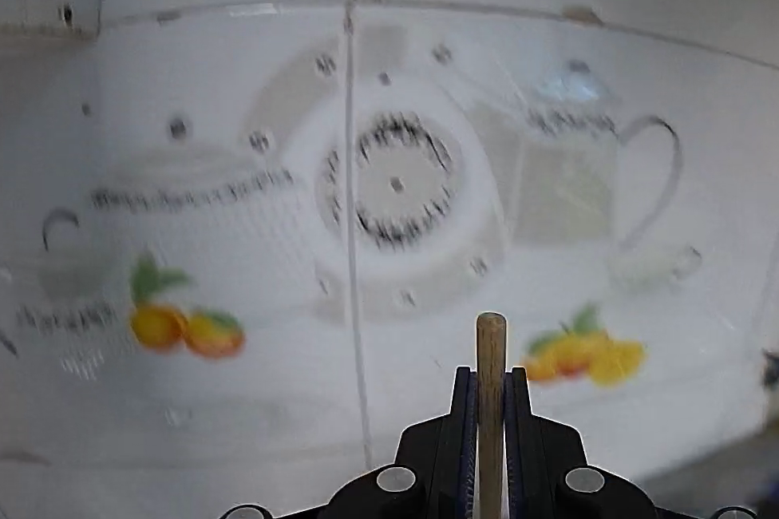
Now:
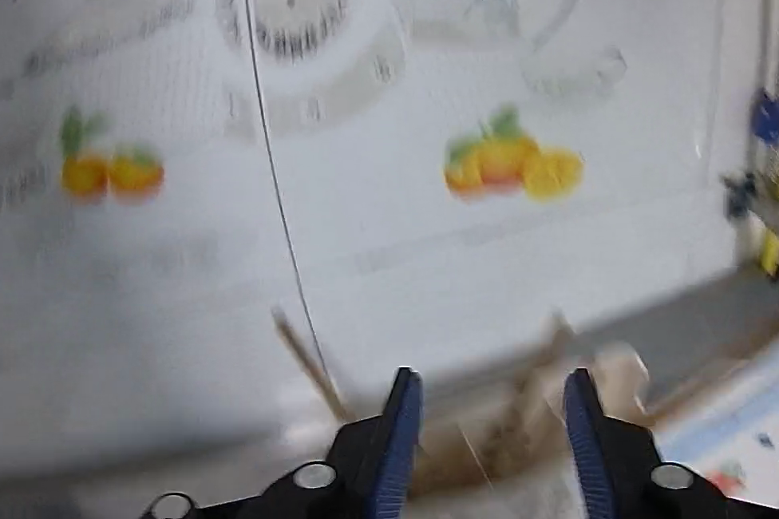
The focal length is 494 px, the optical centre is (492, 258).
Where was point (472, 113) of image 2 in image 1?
[557, 309]
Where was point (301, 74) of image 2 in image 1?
[399, 263]
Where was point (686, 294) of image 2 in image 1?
[715, 454]
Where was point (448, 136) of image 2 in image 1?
[531, 331]
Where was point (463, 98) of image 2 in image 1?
[550, 295]
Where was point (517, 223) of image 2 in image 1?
[579, 403]
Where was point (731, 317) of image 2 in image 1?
[752, 472]
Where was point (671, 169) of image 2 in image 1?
[722, 349]
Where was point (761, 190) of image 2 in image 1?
out of view
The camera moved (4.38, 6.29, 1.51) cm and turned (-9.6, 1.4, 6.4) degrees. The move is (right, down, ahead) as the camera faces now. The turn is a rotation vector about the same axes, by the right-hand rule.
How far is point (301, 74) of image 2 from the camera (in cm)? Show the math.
Same point in image 1: (399, 263)
Lens distortion: too large to triangulate
Estimated depth ≈ 23.1 cm
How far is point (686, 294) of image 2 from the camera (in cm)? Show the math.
Same point in image 1: (715, 454)
Lens distortion: too large to triangulate
Estimated depth ≈ 44.8 cm
